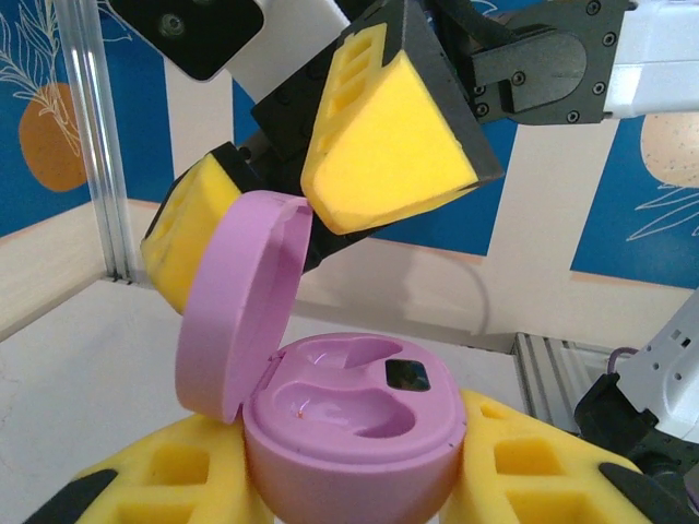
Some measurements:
Prompt: What's the camera depth reading for point (445, 103) in mm? Number only.
Response: 102

Prompt: What's the camera depth reading for point (381, 211) in mm? Number only.
Response: 94

Prompt: What's the camera depth reading for point (375, 26) in mm? Number only.
Response: 118

Prompt: What's the camera depth reading for point (658, 476) in mm? Number only.
Response: 329

Prompt: What's the camera depth reading for point (577, 400) in mm? Number only.
Response: 573

Prompt: What's the camera depth reading for point (175, 207) in mm? Number only.
Response: 148

Prompt: Point (272, 386) is how far from the camera in mm? Number only.
Response: 83

